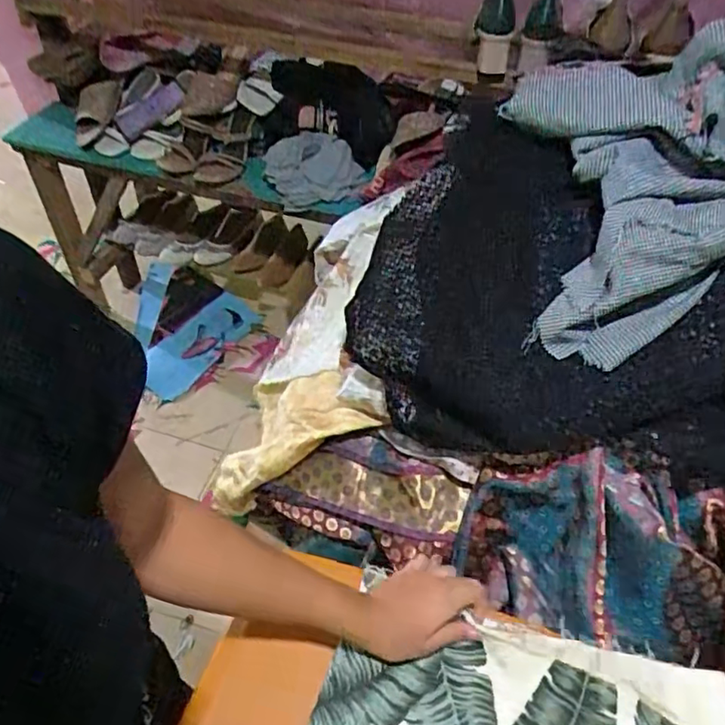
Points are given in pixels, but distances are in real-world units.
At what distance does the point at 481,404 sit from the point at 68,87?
4.187 feet

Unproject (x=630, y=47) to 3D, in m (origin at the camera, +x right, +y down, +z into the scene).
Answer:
(0.469, -0.551, 1.034)

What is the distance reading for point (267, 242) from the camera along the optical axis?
1.85m

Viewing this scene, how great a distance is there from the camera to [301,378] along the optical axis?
90.6 cm

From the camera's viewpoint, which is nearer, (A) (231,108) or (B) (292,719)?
(B) (292,719)

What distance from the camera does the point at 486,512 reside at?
2.303ft

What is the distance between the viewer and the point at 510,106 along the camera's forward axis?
64.3 cm

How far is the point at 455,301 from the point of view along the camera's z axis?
2.161 ft

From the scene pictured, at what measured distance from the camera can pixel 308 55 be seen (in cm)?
130.0

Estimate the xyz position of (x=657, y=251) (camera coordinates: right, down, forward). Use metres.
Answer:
(0.264, -0.100, 0.529)

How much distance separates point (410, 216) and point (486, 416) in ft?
0.94

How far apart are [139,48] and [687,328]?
137.4 cm

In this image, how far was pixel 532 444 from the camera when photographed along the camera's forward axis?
632 millimetres

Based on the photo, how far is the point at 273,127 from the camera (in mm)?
1365

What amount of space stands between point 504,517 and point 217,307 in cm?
143.1

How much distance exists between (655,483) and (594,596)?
135 mm

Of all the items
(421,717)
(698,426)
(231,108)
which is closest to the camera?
(421,717)

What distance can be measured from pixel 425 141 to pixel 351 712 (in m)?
0.90

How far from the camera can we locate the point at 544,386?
598 millimetres

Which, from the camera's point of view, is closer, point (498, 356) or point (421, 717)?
point (421, 717)

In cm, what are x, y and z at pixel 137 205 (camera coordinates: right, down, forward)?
(-73.4, -51.4, 193.6)

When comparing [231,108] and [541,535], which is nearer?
[541,535]

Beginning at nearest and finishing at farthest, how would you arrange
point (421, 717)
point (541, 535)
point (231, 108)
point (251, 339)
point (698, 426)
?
point (421, 717) < point (698, 426) < point (541, 535) < point (231, 108) < point (251, 339)
